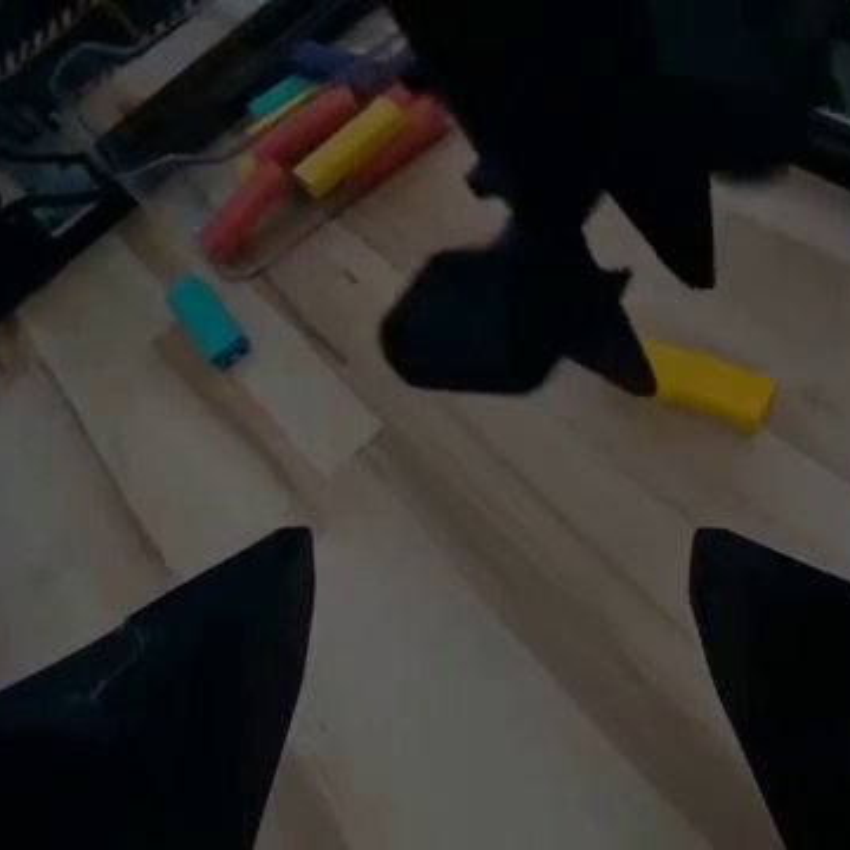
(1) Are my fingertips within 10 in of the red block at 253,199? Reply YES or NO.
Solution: NO
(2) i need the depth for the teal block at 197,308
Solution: 18.9 in
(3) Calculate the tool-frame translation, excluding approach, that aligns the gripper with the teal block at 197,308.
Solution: Left 6.3 in; down 1.7 in
